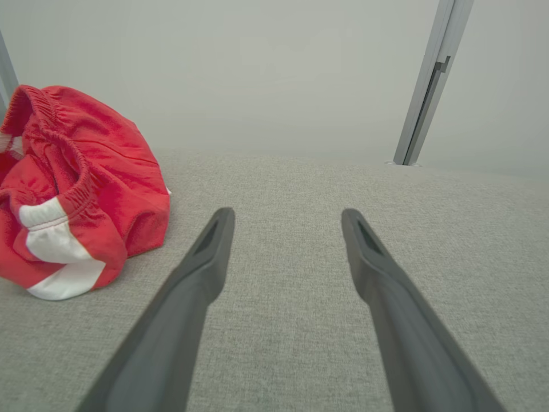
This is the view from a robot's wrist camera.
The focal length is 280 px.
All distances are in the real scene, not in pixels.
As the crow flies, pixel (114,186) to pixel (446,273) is 28.4 centimeters.
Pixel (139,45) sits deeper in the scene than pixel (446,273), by 40.2 centimeters.
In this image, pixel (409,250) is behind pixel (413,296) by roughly 18.3 centimeters.
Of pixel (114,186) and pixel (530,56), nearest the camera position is pixel (114,186).
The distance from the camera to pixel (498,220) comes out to 29.4 centimeters.
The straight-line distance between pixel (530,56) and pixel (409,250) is 63.7 centimeters.
